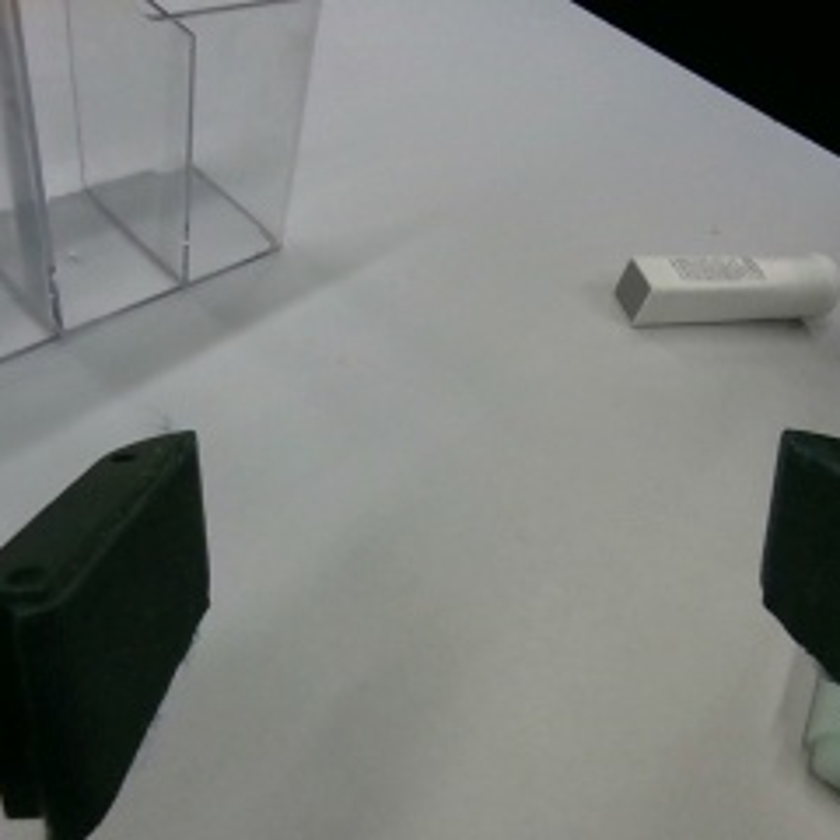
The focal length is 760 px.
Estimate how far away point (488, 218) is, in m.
0.309
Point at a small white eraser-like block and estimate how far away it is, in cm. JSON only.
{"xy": [722, 288], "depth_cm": 28.1}
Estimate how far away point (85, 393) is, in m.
0.206
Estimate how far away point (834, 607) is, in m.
0.081
